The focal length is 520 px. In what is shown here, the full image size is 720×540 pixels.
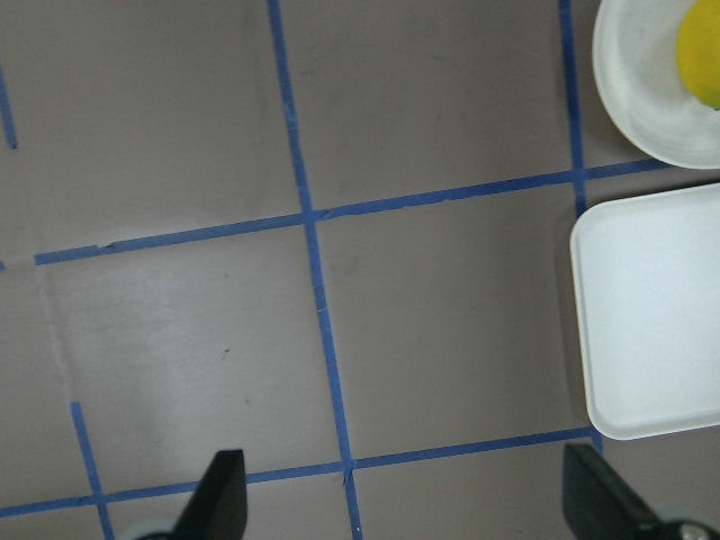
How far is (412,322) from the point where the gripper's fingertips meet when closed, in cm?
31.8

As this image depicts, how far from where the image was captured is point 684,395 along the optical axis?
19.04 inches

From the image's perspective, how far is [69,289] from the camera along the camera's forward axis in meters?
0.474

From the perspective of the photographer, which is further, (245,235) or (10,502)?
(10,502)

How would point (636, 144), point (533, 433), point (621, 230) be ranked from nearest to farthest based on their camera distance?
point (636, 144) → point (621, 230) → point (533, 433)

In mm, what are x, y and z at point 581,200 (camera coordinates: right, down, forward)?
(191, -60, 456)

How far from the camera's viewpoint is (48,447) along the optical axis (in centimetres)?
50.1

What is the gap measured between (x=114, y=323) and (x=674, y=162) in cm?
50.2

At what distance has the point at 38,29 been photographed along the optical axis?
1.429 ft

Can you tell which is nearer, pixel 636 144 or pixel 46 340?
pixel 636 144

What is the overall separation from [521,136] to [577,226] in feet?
0.302

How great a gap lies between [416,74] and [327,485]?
1.266ft

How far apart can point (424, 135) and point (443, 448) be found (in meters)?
0.290

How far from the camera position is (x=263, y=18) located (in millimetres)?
432

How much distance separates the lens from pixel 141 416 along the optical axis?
495 mm

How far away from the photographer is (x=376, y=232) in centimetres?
46.2

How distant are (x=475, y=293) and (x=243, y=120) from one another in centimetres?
25.2

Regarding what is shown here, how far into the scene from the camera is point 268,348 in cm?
48.2

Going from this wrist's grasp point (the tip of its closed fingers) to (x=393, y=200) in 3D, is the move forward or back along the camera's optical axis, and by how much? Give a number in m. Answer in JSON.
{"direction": "forward", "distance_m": 0.297}

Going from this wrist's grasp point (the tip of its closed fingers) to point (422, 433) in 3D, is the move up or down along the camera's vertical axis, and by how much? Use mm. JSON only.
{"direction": "down", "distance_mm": 97}

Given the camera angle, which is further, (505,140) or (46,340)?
(46,340)

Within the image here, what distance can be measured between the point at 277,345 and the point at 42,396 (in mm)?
230

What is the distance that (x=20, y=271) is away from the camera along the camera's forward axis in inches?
18.55

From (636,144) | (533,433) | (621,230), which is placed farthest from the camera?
(533,433)

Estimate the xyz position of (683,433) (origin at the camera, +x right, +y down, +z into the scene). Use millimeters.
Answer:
(303, 155, 491)

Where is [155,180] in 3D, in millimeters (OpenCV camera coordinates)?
(-180, -78, 456)

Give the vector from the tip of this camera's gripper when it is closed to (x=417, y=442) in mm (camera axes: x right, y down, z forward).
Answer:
(41, 106, 336)
